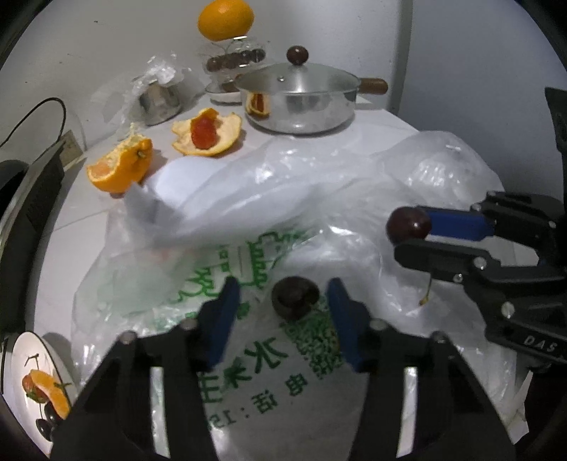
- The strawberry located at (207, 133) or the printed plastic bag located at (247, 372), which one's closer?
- The printed plastic bag.
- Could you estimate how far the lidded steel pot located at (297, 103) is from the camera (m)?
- ~0.212 m.
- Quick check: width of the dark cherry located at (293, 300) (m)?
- ~0.027 m.
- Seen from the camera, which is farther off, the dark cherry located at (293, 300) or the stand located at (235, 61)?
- The stand.
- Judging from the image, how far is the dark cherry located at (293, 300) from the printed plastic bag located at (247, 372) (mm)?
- ~55 mm.
